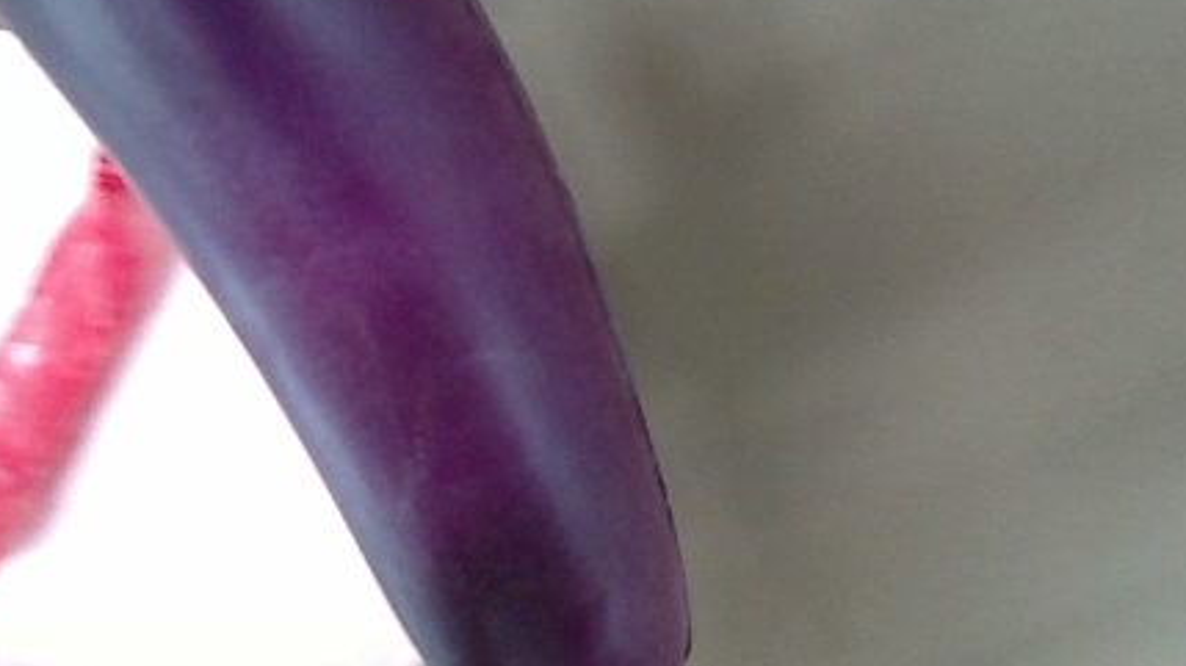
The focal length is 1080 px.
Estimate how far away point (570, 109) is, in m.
0.244
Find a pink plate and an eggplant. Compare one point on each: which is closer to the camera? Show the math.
Pink plate: at (219, 659), depth ≈ 29.8 cm
Eggplant: at (382, 286), depth ≈ 10.3 cm
Compare the depths: 10.3 < 29.8
Closer: eggplant
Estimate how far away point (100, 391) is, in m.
0.270
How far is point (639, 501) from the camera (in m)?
0.127
